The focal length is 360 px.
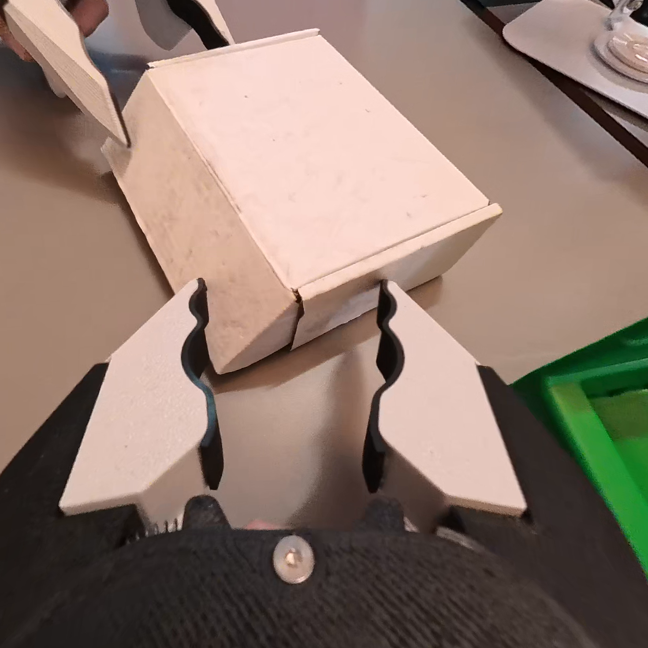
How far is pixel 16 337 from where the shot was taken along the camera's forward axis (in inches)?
5.91

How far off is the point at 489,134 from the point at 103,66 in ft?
0.954

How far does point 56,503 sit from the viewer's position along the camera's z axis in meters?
0.057

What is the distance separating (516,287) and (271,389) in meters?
0.155

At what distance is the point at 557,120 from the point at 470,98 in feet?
0.240

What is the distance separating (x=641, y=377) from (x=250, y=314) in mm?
175

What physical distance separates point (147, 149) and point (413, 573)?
0.195m

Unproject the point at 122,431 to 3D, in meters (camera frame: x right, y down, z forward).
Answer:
(-0.041, 0.022, 0.069)

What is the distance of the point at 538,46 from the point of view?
0.343 meters

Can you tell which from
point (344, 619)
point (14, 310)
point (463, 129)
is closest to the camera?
point (344, 619)

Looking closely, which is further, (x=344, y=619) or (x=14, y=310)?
(x=14, y=310)

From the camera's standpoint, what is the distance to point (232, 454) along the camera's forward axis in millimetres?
149

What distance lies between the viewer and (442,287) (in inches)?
8.18

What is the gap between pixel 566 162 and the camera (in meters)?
0.279

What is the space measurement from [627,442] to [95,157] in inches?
12.77

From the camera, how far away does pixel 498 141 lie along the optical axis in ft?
0.905

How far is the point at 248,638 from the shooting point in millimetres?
43

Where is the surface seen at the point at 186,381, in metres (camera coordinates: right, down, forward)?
(-0.033, 0.013, 0.082)

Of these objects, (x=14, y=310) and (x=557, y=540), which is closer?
(x=557, y=540)

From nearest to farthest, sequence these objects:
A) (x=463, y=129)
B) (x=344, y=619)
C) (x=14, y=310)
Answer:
1. (x=344, y=619)
2. (x=14, y=310)
3. (x=463, y=129)

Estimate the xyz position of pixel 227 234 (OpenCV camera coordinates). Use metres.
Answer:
(-0.041, -0.037, 0.141)

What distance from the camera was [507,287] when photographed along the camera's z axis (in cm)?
21.6
